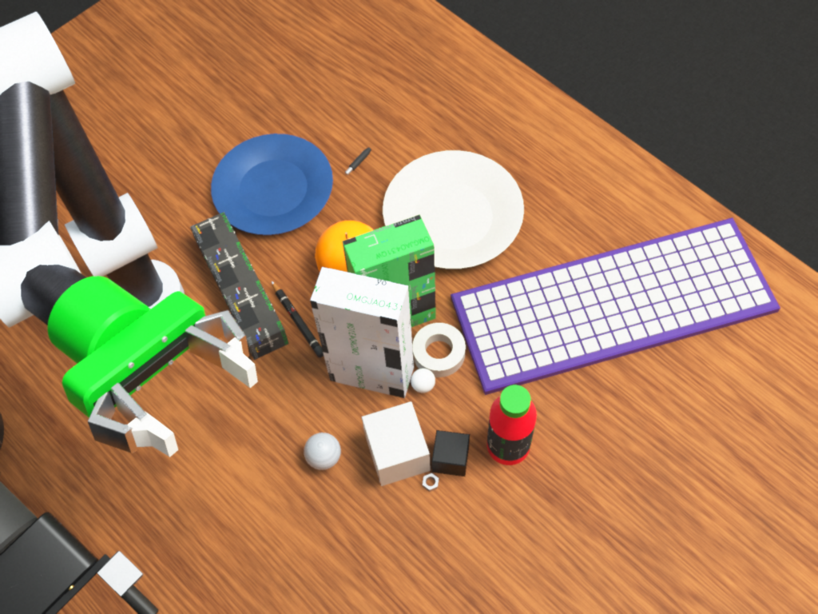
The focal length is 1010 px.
> Ranking the plate located at <272, 184> and the spot at <468, 436> by distance from the camera, which comes out farther?
the plate located at <272, 184>
> How far into the scene is the box located at <240, 285>, counting from the camera?
117cm
> 100cm: is the spot at <638, 88> farther than that from the camera? (yes/no)
yes
> Please report how much more distance separates the camera from the spot at <461, 164> than from the spot at <436, 481>.
19cm
